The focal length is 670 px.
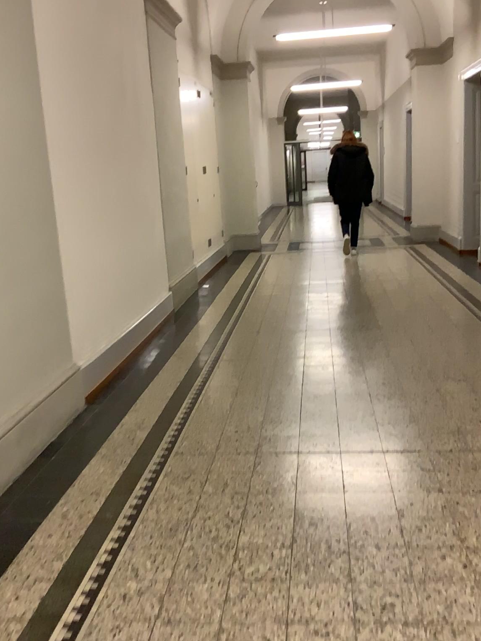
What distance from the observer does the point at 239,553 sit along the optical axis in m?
2.41

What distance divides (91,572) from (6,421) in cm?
101

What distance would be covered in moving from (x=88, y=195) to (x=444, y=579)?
10.3 ft

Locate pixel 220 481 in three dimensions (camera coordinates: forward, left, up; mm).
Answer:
(2960, 84, -700)

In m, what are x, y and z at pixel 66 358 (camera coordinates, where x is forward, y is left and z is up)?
(3.89, 1.00, -0.22)

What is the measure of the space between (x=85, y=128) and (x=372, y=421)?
2.54 metres

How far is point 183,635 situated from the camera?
78.7 inches

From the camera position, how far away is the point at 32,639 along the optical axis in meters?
2.00

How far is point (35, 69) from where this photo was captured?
141 inches

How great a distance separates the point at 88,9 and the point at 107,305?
195cm

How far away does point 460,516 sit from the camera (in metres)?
2.58

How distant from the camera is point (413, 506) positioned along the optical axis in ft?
8.71

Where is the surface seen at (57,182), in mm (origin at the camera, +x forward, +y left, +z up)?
(3837, 1051, 791)

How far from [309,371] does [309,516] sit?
71.6 inches

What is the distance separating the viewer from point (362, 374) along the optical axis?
14.1 ft

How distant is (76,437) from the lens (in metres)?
3.52

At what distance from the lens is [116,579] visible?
2.30m
